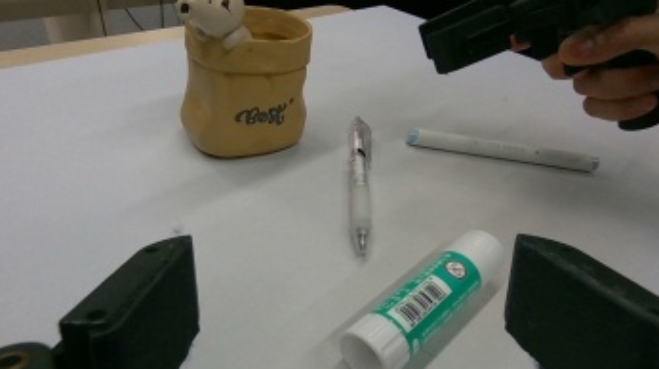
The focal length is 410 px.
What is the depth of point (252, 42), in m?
0.231
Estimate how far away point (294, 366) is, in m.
0.170
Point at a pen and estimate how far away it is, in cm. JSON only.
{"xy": [446, 141], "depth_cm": 31.2}
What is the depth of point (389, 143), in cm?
32.0
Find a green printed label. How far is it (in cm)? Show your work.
Location: (419, 309)
Edges: (412, 278), (451, 317)
Apparent span = sqrt((451 - 412)**2 + (317 - 278)**2) = 55 px
Actual span ~ 2.3 cm
Depth = focal length * actual span / apparent span = 410 * 2.3 / 55 = 17.1 cm
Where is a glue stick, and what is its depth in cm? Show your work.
Location: (385, 337)
Edges: (404, 284), (443, 323)
Apparent span = sqrt((443 - 404)**2 + (323 - 284)**2) = 55 px
Actual span ~ 2.3 cm
Depth = focal length * actual span / apparent span = 410 * 2.3 / 55 = 17.1 cm
